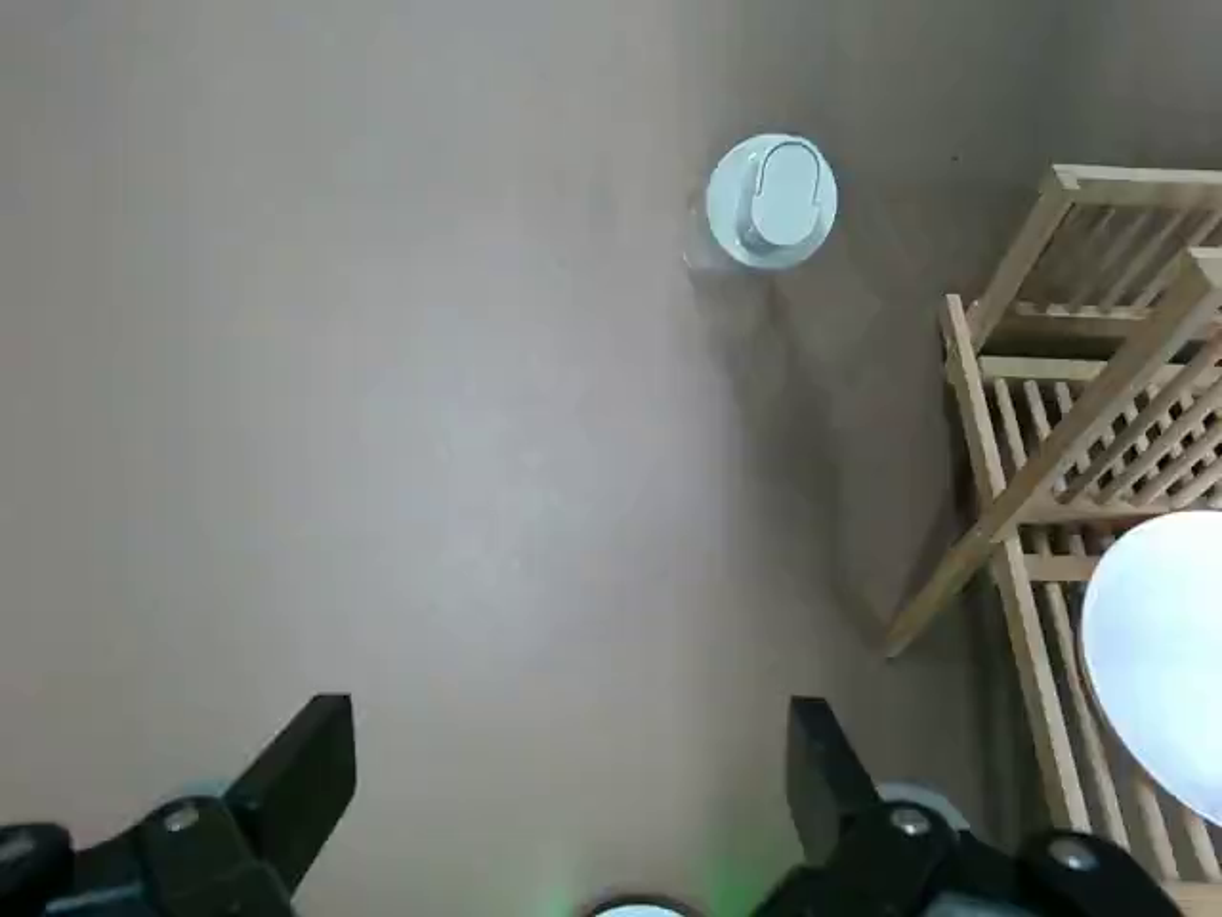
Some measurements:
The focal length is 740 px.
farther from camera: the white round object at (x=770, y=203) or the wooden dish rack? wooden dish rack
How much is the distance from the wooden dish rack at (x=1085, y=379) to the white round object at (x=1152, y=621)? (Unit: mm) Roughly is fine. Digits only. 191
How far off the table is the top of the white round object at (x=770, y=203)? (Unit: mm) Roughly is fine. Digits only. 258
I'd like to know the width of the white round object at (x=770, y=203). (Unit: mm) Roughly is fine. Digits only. 63
